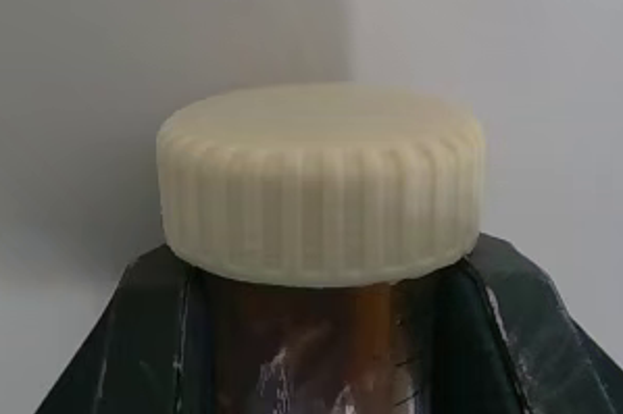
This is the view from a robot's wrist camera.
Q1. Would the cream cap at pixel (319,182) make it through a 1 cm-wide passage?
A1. no

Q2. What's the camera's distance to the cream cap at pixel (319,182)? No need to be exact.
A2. Maybe 7 cm.

